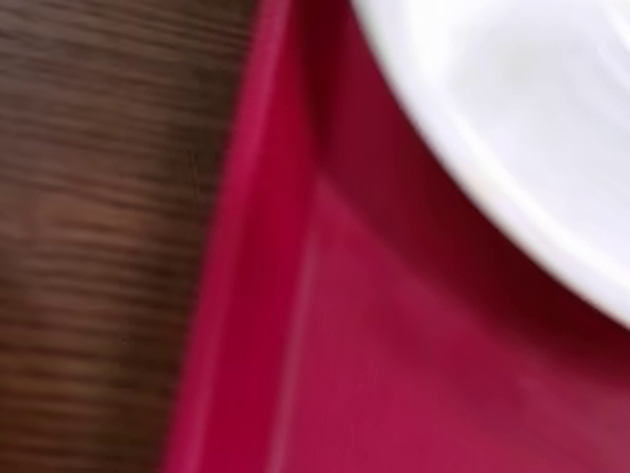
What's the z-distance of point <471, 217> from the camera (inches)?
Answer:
5.7 inches
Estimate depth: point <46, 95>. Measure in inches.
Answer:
5.8 inches
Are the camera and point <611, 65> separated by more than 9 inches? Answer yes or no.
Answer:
no
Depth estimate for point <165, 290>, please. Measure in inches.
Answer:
5.5 inches
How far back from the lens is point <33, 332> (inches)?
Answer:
5.4 inches
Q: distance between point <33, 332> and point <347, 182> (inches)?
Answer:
2.2 inches
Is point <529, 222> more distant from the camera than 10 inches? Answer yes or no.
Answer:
no
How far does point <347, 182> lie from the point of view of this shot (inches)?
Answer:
5.7 inches
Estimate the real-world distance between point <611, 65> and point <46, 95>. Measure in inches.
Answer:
4.2 inches
